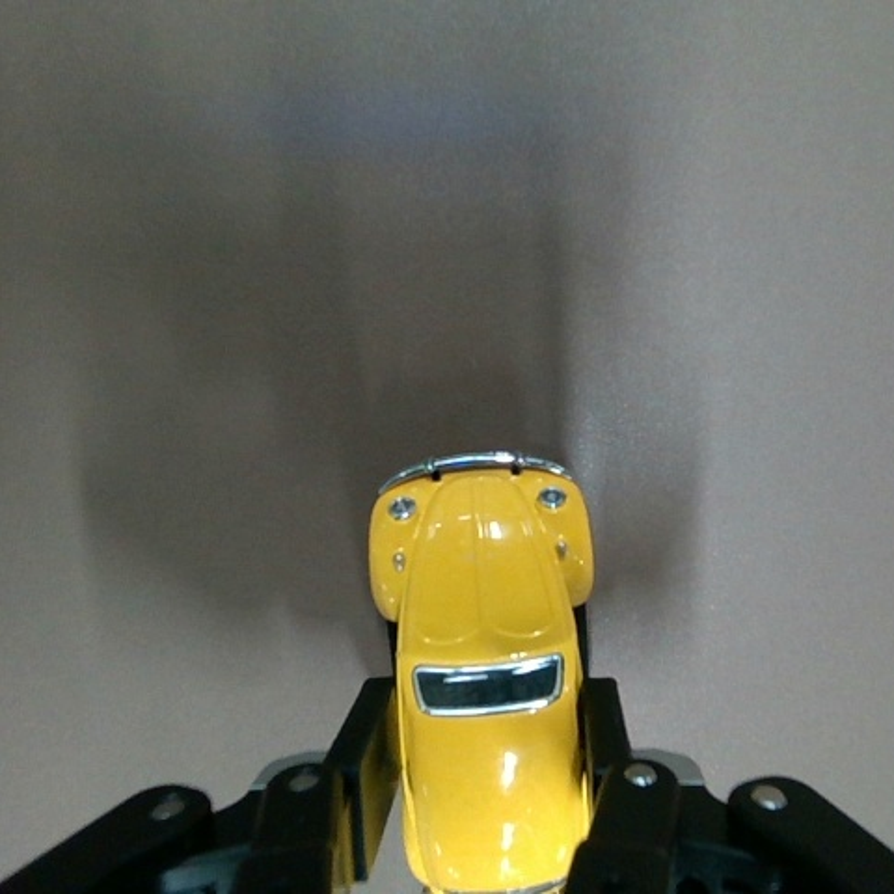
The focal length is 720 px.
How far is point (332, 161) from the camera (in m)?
0.143
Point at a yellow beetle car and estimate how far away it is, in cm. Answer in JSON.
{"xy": [479, 535], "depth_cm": 13.6}
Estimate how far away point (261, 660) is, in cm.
16.2
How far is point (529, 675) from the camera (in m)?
0.132
